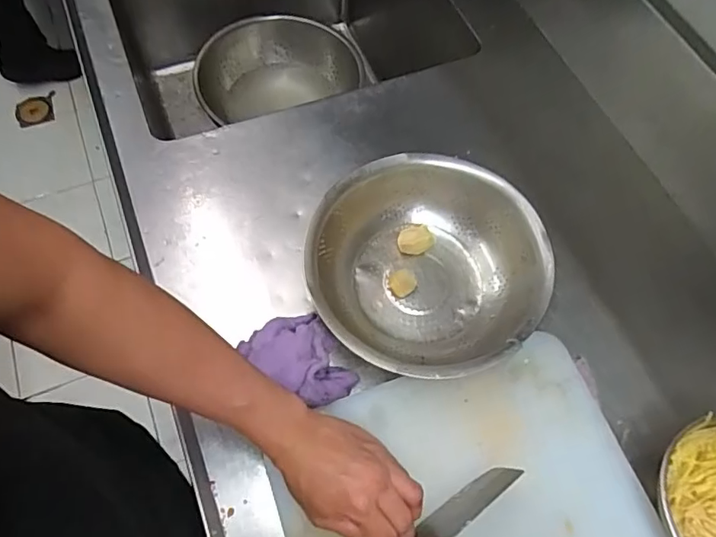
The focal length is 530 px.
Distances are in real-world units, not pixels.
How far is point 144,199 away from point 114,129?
0.121 m

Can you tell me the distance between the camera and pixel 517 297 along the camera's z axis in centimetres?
58.4

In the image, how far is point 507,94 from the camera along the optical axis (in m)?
0.768

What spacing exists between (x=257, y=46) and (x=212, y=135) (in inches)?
18.97

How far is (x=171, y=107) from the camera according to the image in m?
1.169

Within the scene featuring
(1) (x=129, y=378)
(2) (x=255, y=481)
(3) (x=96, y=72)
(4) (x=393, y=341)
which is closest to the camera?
(1) (x=129, y=378)

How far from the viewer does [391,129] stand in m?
0.764

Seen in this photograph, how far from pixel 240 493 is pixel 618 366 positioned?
42.2cm

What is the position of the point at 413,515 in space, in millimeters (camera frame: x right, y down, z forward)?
(49, 219, 479)

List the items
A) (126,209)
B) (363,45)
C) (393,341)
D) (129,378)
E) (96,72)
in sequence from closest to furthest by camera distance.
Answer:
(129,378) → (393,341) → (126,209) → (96,72) → (363,45)

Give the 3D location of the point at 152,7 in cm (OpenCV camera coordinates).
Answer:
(-44.8, -56.9, 114.0)

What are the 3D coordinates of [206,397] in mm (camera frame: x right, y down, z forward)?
(-121, 104, 426)

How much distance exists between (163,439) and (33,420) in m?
0.335

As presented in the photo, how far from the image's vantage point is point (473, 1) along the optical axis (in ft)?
2.884

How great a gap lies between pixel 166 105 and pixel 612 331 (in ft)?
3.290

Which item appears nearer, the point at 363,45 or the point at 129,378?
the point at 129,378

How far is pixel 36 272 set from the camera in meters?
0.334

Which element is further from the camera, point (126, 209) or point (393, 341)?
point (126, 209)

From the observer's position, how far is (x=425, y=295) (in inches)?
25.12

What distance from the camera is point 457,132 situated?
0.789m

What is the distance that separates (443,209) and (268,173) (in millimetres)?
235

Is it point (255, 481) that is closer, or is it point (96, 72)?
point (255, 481)

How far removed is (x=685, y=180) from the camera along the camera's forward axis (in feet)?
2.318
